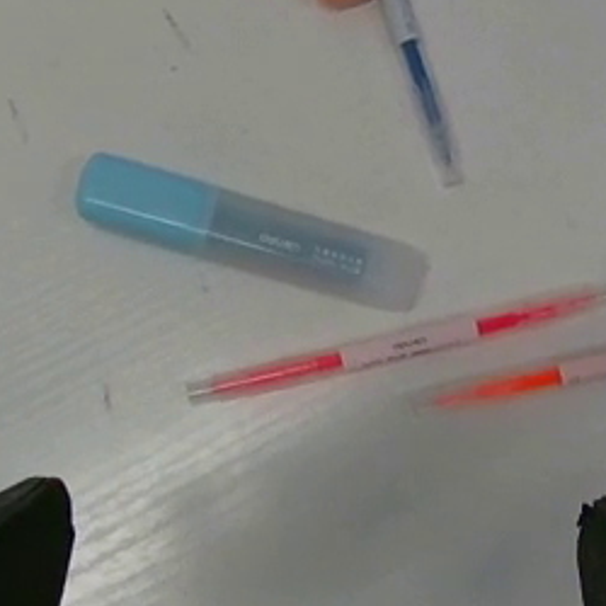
What's the camera depth reading for the blue highlighter at (149,202)? (in inches) Leave out the unit.
Answer: 12.4
what length is the blue highlighter at (149,202)
(in inches) Leave out the unit.
Answer: 4.7
The blue highlighter at (149,202) width? (in inches) Leave out the unit.
Answer: 0.9
